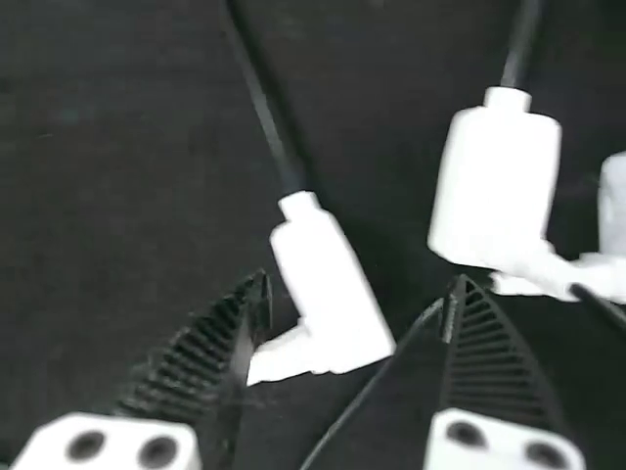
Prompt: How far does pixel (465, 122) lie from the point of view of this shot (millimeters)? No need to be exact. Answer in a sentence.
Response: The camera depth at pixel (465, 122) is 143 millimeters.

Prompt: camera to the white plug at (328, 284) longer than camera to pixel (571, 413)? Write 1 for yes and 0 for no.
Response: 0

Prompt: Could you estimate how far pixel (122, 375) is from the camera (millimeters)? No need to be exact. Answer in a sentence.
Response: The camera's distance to pixel (122, 375) comes out to 163 millimeters.

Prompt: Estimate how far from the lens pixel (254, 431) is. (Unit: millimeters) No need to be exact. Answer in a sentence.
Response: Pixel (254, 431) appears at a camera distance of 165 millimeters.

